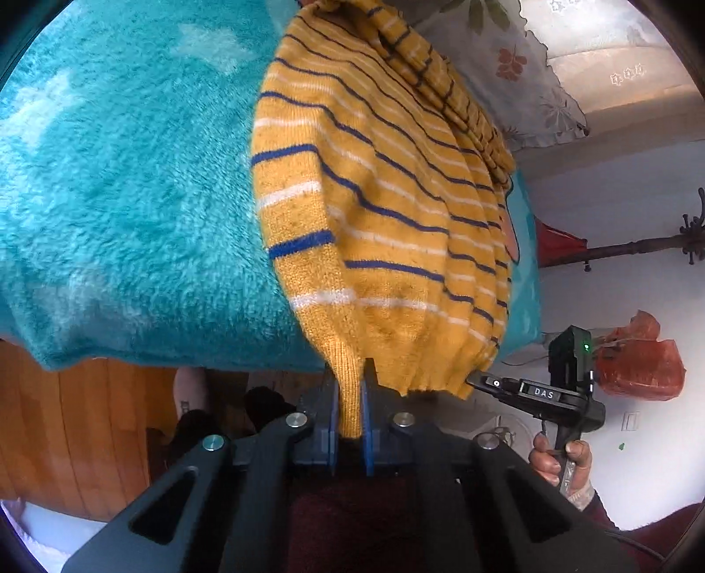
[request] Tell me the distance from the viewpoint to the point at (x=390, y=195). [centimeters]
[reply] 16
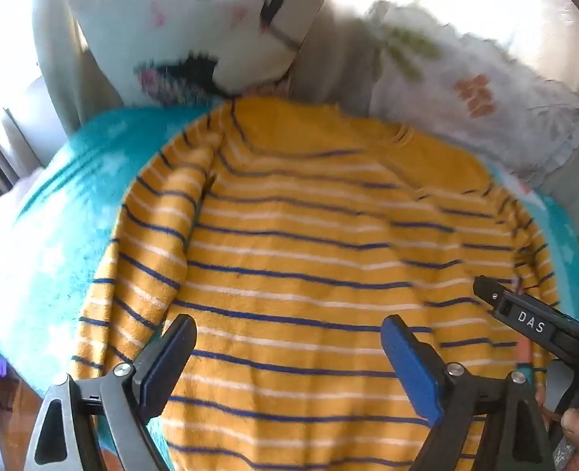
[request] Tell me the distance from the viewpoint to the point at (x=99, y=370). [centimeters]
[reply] 15
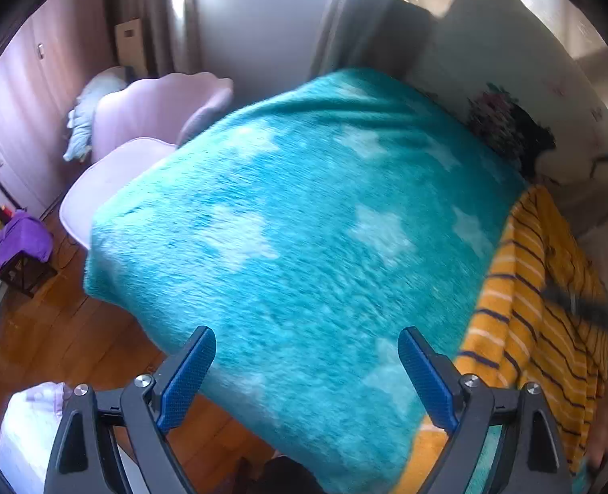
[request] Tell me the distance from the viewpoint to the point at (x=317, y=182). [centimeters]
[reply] 21
